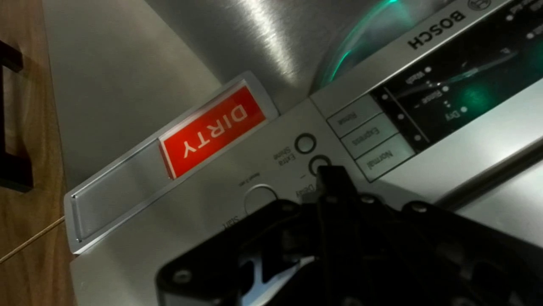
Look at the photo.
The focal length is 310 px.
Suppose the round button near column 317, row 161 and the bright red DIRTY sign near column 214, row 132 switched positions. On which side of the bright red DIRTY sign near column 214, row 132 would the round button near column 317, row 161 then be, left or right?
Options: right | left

left

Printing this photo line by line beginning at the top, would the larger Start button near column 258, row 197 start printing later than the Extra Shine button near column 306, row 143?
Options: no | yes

yes

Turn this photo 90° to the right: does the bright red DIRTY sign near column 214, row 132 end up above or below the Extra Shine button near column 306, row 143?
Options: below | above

above

